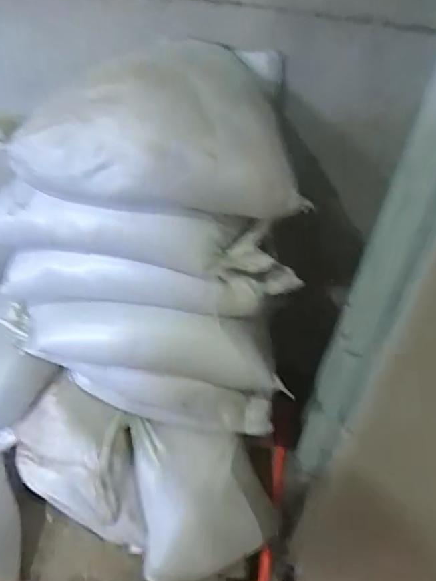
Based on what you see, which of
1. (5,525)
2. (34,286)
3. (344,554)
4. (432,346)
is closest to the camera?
(432,346)

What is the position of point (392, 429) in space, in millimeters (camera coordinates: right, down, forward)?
(252, 201, 773)

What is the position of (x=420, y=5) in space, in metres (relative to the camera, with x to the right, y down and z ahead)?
(0.297, -0.419, 0.763)

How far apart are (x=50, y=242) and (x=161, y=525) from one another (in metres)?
0.708

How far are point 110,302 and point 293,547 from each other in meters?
0.753

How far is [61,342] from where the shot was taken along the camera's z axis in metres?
0.985

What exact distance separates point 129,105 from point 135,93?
1.7cm

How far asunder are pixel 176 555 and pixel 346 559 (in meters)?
0.386

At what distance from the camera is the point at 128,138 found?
0.718m

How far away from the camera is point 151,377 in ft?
3.387

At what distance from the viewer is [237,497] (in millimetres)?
1203

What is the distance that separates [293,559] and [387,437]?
2.036 feet

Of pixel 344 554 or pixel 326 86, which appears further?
pixel 344 554

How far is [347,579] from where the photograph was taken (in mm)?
1204

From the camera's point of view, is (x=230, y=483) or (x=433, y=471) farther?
(x=230, y=483)

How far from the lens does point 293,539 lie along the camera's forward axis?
1259 millimetres

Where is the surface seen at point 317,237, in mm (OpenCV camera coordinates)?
(203, -109, 1072)

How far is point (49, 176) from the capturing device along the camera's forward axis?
2.549ft

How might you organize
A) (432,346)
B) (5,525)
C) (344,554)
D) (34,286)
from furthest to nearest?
(344,554) > (5,525) > (34,286) > (432,346)

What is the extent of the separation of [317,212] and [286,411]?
49.5 cm

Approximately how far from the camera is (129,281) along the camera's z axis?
0.924 metres

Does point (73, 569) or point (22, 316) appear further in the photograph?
point (73, 569)

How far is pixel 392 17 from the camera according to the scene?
797 mm
